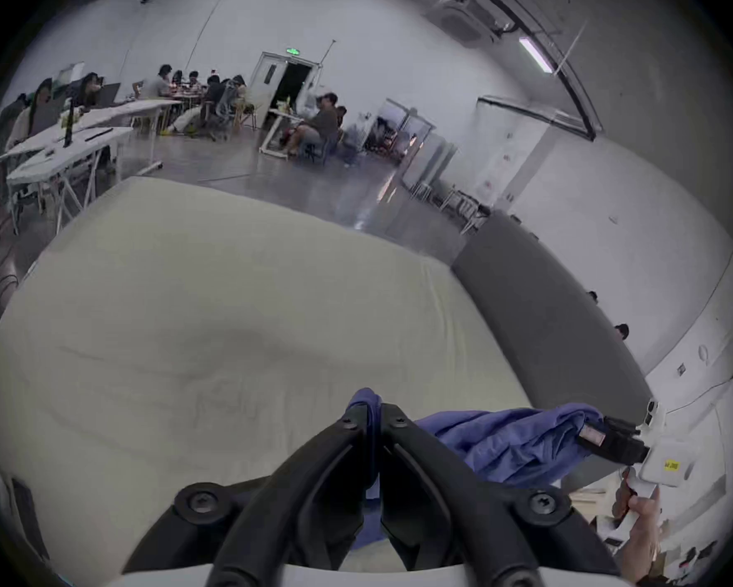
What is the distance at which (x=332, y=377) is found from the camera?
55.9cm

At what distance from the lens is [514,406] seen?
2.619 feet

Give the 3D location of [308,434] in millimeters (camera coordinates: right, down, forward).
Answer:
(-124, 295, 427)

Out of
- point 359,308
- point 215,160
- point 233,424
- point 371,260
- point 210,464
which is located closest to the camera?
point 210,464

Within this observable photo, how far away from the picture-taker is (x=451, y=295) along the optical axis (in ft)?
4.04

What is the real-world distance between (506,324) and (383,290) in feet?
2.10

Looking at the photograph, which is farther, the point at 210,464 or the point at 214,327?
the point at 214,327

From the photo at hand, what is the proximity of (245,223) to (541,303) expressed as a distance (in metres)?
1.31

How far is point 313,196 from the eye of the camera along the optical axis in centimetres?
277.3

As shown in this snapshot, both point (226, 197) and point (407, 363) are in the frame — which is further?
point (226, 197)

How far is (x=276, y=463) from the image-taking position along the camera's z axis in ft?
1.16

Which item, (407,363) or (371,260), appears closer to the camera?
(407,363)

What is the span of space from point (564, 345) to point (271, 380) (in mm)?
1068

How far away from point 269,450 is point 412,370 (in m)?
0.48

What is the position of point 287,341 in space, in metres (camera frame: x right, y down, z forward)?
(-0.202, 0.120, 0.574)

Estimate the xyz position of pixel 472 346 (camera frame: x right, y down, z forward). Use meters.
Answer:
(0.474, 0.234, 0.967)

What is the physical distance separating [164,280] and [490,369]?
4.028ft

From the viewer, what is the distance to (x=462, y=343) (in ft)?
3.10

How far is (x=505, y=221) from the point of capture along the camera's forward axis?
1.10 metres

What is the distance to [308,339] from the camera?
60.9 centimetres

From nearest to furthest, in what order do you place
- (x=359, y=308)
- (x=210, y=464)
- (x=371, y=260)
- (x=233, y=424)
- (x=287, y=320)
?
(x=210, y=464) → (x=233, y=424) → (x=287, y=320) → (x=359, y=308) → (x=371, y=260)

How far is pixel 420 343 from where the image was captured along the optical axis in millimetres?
814

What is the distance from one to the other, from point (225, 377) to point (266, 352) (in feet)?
0.39
